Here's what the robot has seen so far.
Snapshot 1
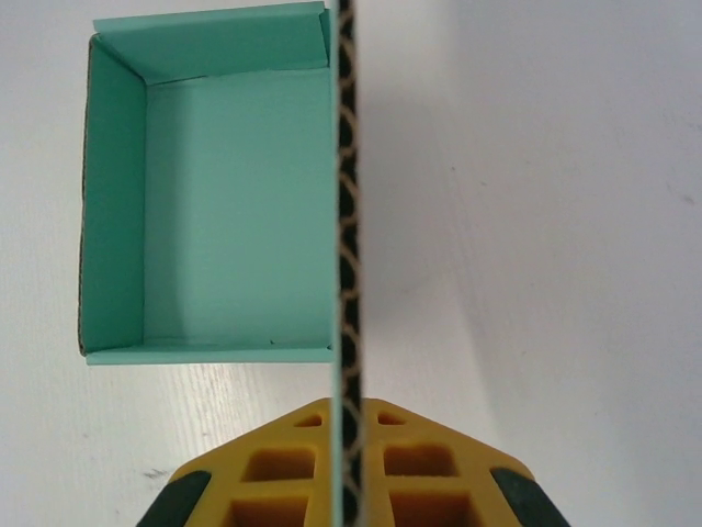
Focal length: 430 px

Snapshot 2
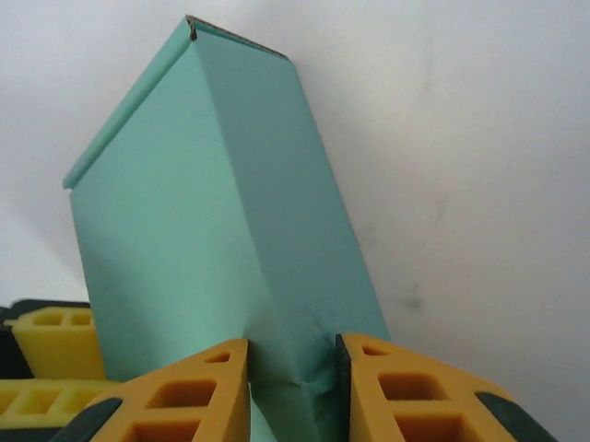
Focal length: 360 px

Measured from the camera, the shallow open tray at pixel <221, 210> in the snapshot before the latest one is 18.3 cm away.
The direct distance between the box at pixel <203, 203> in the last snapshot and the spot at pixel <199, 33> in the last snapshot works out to 4.1 cm.
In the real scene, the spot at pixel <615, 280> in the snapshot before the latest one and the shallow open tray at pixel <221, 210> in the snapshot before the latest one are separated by 19.3 cm, point to point.
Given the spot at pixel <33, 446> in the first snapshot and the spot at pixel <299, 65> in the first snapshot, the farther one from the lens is the spot at pixel <33, 446> in the first snapshot.
